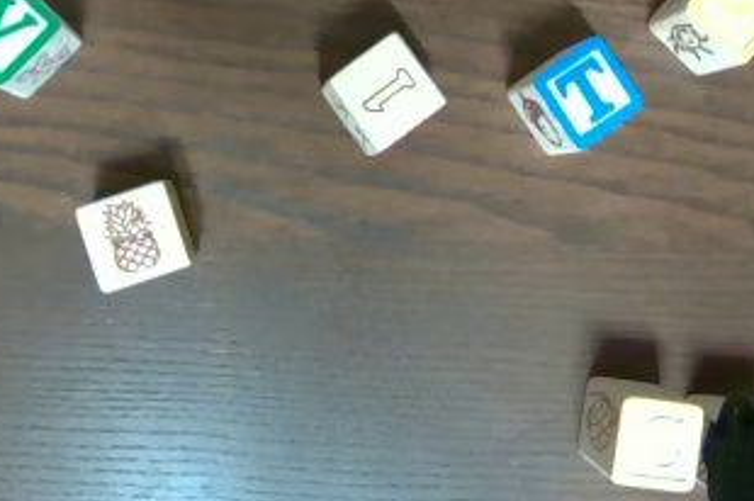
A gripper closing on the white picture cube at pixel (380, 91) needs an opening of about 3 centimeters.
